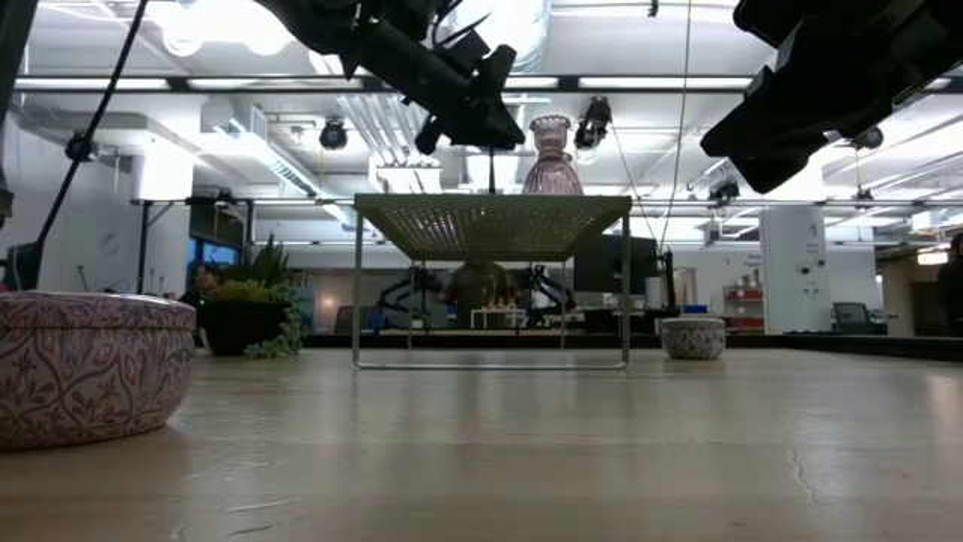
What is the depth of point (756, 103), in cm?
26.4
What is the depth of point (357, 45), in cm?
50.1
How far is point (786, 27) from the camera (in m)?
0.30
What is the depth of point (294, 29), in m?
0.51
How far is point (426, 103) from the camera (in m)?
0.55
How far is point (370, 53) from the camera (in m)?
0.51
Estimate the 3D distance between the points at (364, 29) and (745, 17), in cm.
35.6
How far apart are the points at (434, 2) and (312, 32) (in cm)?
14.1
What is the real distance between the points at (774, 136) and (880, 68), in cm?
5.4
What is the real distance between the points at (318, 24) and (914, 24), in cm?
46.7
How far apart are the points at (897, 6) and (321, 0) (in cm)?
44.9
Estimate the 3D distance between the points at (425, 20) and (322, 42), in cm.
11.3
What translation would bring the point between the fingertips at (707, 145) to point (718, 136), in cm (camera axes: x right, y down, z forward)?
0.3, -0.4, -0.5
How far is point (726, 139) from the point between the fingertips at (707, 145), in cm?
0.9
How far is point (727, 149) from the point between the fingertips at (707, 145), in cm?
1.0
